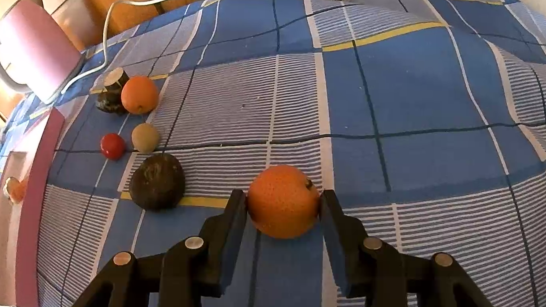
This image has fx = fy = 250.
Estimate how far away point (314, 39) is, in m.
0.241
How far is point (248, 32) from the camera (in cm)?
28.1
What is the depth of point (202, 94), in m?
0.228
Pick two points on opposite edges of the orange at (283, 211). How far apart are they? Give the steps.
True span ≈ 3.7 cm
Endpoints: (283, 165), (283, 238)
Span in the image = 238 - 165 = 73 px
